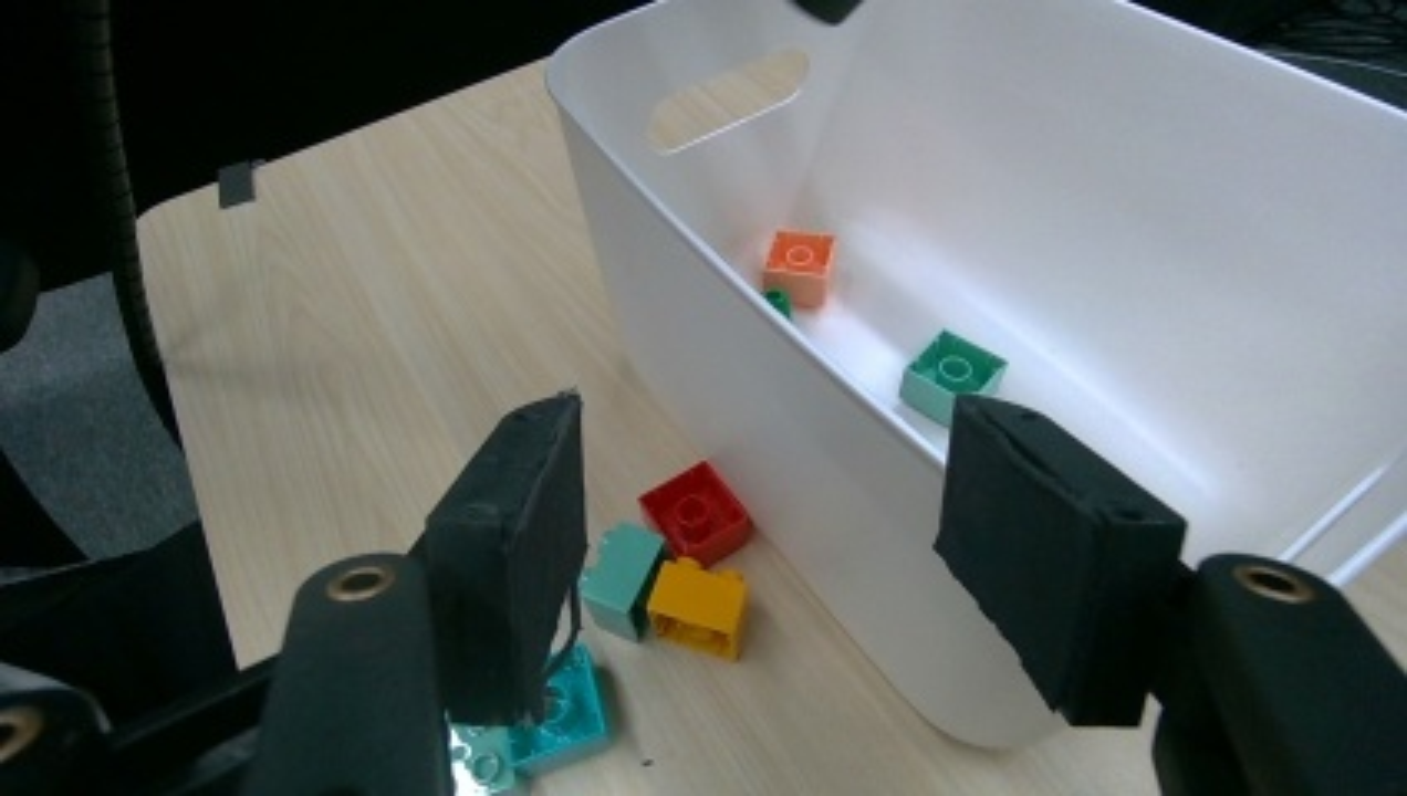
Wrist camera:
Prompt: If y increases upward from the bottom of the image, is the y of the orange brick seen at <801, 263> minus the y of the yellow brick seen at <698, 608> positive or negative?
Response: positive

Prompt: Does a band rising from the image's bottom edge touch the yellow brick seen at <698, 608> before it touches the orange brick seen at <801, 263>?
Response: yes

